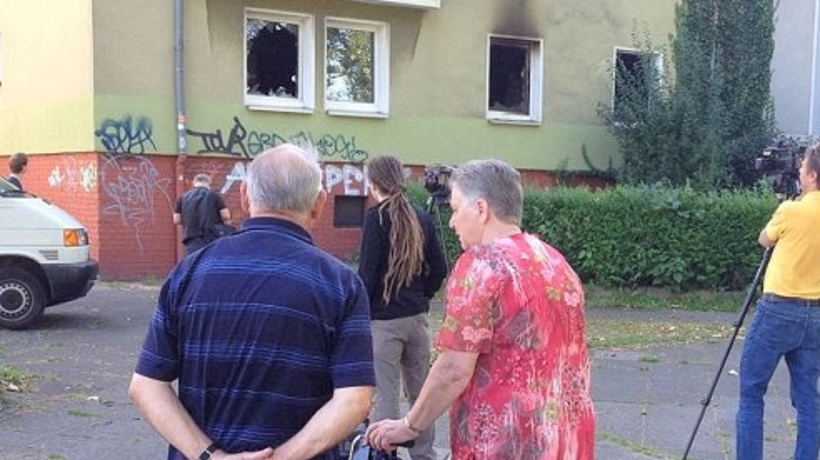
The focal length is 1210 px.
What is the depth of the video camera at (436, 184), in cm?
686.3
